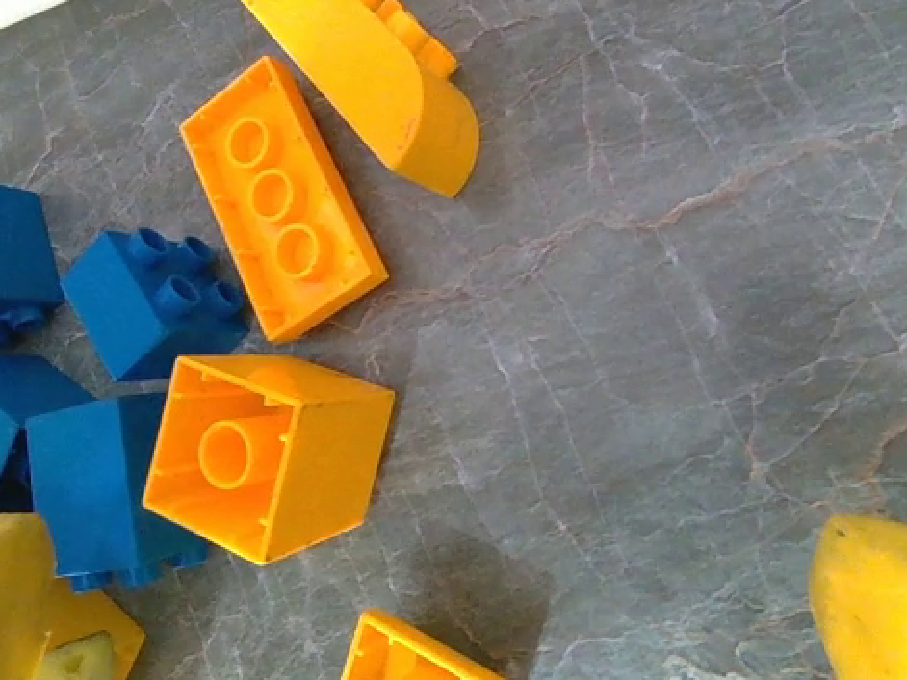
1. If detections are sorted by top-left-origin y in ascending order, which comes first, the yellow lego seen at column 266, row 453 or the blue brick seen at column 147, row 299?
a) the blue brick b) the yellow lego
a) the blue brick
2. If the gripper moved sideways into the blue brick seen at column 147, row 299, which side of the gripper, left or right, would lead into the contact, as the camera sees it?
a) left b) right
a) left
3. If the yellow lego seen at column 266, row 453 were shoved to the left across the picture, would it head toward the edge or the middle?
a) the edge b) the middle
a) the edge
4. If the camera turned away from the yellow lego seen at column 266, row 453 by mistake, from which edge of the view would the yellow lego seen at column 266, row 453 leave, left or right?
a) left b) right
a) left
